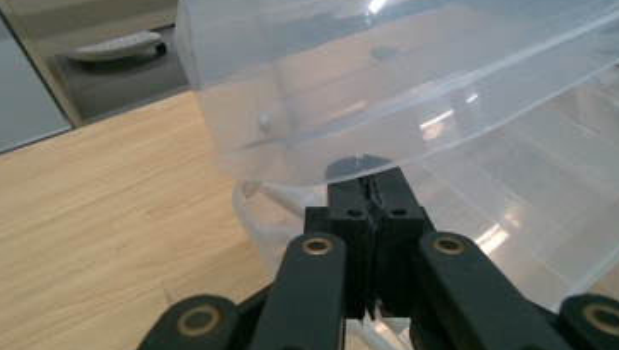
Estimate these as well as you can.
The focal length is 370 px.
Prompt: Estimate the camera's range to point <369, 181>. Use cm.
Response: I'd estimate 10.4 centimetres.

Prompt: Which sits in front relative to the camera, point <5, 308> or point <185, 111>?
Response: Looks like point <5, 308>.

Prompt: Point <587, 277> or point <14, 12>: which one is nearer the camera?
Response: Point <587, 277>.

Prompt: How far off is point <246, 294> from point <587, 277> (cm)?
Response: Straight line: 26.2 centimetres.

Prompt: Who's closer to the camera, point <157, 41> or point <246, 294>?
Response: The closer one is point <246, 294>.

